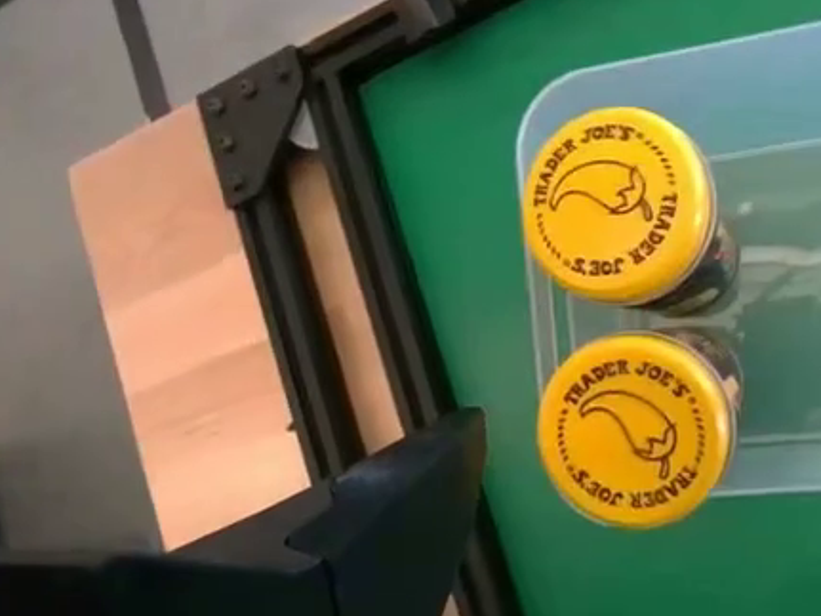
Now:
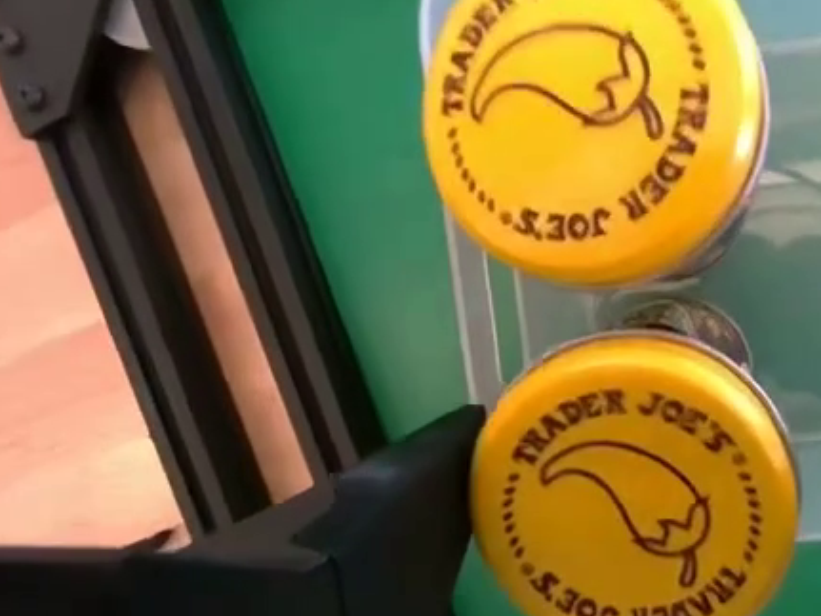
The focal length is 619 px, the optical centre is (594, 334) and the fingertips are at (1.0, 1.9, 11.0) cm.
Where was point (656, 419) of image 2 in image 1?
[645, 377]
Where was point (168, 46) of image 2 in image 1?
[331, 148]
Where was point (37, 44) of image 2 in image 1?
[244, 146]
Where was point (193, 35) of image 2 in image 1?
[350, 141]
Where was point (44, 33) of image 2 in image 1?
[249, 138]
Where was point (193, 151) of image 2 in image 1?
[342, 218]
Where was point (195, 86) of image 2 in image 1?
[347, 175]
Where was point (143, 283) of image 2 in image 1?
[299, 311]
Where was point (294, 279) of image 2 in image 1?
[406, 309]
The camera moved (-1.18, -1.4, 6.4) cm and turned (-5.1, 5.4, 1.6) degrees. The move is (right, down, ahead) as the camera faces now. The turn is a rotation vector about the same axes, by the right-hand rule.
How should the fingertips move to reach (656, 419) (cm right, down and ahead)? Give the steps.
Match in image 1: (645, 377)
Lens distortion: small
With the camera's turn undone = (645, 377) rotated by (5.1, -5.4, -1.6) degrees = (587, 321)
Shift in y = 321 - 419 = -98 px
Pixels from centre = 321 - 334 = -13 px
Depth = (focal length * move down - pixels from centre * move ahead) / shift = (619 * (-1.4) - (-13) * 6.4) / (-98) = (-866.6 - (-83.2)) / (-98) = -783.4 / (-98) = 8.0 cm
Right of the camera = (x - centre x) * depth / focal length = (656 - 594) * 8.0 / 619 = 0.8 cm
Down from the camera = (y - centre y) * depth / focal length = (419 - 334) * 8.0 / 619 = 1.1 cm
From the fingertips = (right, down, depth) - fingertips = (0.8, 1.1, 8.0) - (1.0, 1.9, 11.0) = (-0.2, -0.8, -3.0) cm
Between the fingers? maybe
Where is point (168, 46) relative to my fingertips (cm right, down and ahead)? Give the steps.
Match in image 1: (331, 148)
Lens distortion: small
With the camera's turn undone = (331, 148) rotated by (5.1, -5.4, -1.6) degrees = (243, 84)
Shift in x = 243 - 168 = 75 px
Pixels from centre = 243 - 594 = -351 px
Depth = (focal length * move right - pixels from centre * move ahead) / shift = (619 * (-1.18) - (-351) * 6.4) / 75 = (-730.42 - (-2246.4)) / 75 = 1515.98 / 75 = 20.2 cm
Right of the camera: about -14.1 cm
Down from the camera: about -9.5 cm
From the fingertips = (right, down, depth) - fingertips = (-14.1, -9.5, 20.2) - (1.0, 1.9, 11.0) = (-15.1, -11.4, 9.2) cm
Between the fingers? no
